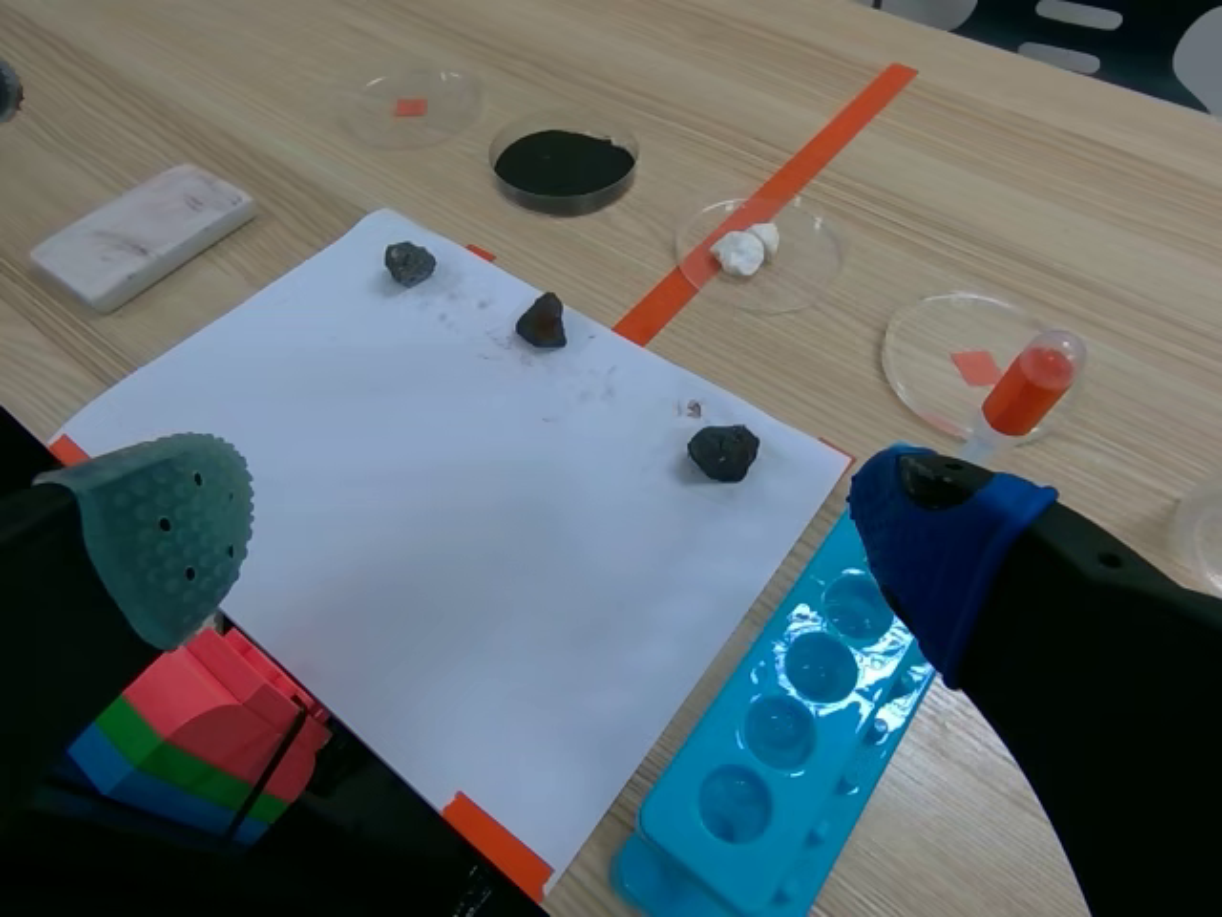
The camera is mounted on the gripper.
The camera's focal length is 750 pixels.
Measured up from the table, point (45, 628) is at 205 mm.
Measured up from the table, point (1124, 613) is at 215 mm.
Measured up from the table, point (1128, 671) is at 212 mm.
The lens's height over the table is 281 mm.
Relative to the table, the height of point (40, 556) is 210 mm.
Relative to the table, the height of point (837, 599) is 17 mm.
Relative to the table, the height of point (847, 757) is 22 mm.
